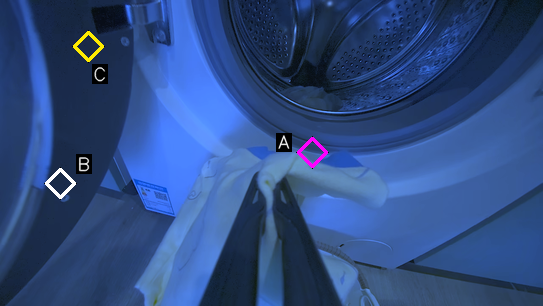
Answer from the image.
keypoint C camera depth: 154 mm.
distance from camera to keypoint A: 302 mm.
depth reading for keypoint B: 176 mm.
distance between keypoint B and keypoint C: 122 mm.
